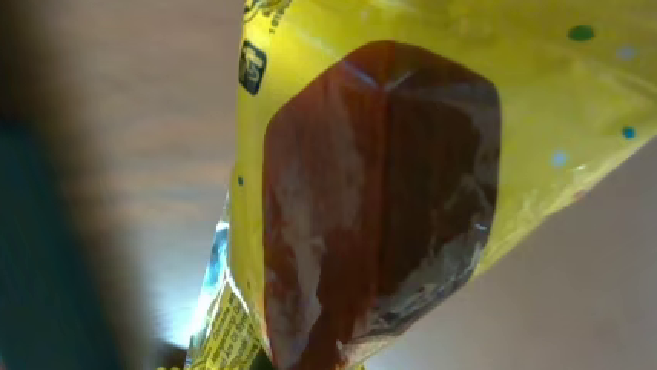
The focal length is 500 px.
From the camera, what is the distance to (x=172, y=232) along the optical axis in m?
0.254

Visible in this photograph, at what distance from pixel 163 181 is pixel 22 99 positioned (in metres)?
0.085

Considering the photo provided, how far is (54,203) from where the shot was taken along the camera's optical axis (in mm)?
245

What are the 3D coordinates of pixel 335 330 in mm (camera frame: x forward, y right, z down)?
(71, 1, 21)

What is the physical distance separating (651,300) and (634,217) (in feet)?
0.143

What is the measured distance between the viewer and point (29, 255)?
0.215 m

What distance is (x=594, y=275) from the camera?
25.9 centimetres

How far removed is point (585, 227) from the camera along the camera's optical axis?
0.841 ft

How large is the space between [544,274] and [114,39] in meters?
0.247

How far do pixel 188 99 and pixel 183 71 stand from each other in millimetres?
14

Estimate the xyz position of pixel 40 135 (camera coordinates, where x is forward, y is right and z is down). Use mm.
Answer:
(247, -150, -26)

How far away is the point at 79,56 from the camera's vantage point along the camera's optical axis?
0.801ft

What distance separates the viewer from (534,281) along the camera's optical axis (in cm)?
25.9

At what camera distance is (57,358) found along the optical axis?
0.214 m

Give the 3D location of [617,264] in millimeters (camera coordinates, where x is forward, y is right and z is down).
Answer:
(259, 144, 40)

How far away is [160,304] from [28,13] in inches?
6.48

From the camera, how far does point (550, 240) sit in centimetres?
25.7
